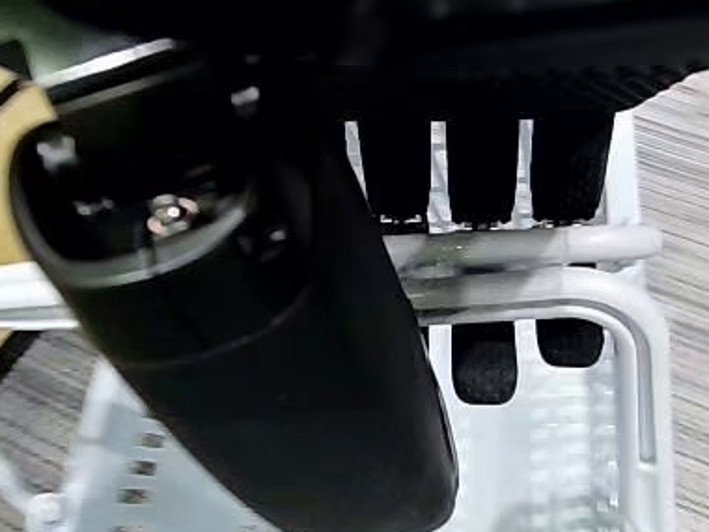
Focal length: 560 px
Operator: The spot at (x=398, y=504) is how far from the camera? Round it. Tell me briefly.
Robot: The range from the camera to the spot at (x=398, y=504) is 8 centimetres.
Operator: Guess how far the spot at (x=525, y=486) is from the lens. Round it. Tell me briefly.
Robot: Along the camera's viewing axis, the spot at (x=525, y=486) is 43 centimetres out.
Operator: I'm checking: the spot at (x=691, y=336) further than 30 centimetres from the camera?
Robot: Yes.
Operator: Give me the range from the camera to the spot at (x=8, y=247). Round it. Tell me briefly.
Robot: From the lens, the spot at (x=8, y=247) is about 61 centimetres away.
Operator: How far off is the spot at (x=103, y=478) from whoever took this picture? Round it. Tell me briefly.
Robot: The distance from the camera to the spot at (x=103, y=478) is 27 centimetres.
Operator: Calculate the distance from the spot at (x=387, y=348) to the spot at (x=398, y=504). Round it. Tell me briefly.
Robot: The spot at (x=387, y=348) and the spot at (x=398, y=504) are 3 centimetres apart.
